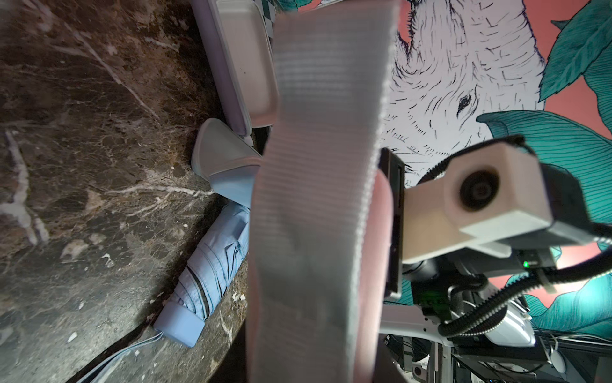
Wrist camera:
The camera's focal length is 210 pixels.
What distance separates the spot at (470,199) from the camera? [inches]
It's about 4.1 inches away.
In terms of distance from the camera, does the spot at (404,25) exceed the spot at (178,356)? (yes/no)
Yes.
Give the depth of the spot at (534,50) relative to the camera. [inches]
It's about 21.9 inches away.
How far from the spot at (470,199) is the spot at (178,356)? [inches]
Around 12.2 inches.
